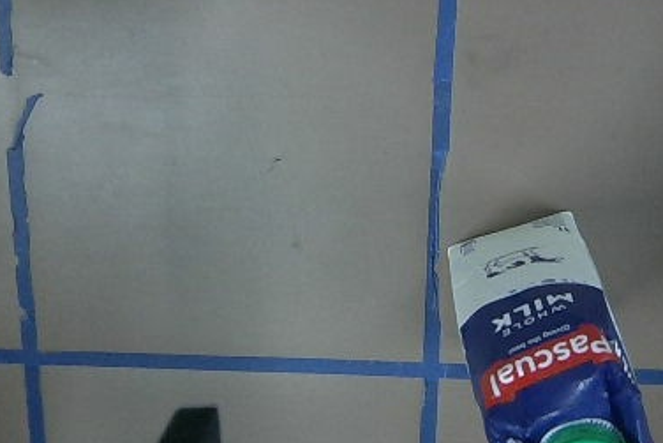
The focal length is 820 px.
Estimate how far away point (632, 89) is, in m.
0.452
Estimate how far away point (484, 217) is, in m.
0.471
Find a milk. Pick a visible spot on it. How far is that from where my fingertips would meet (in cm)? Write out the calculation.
Where the fingertips would meet: at (464, 419), depth ≈ 16.0 cm
Milk: at (558, 380), depth ≈ 30.4 cm
Forward = object depth − fingertip depth = 30.4 − 16.0 = 14.4 cm
Right of the fingertips ≈ 4.5 cm
Down from the fingertips ≈ 3.7 cm
Distance = √(forward² + right² + down²) = √(14.4² + 4.5² + 3.7²) = 15.5 cm
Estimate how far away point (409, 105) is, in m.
0.457
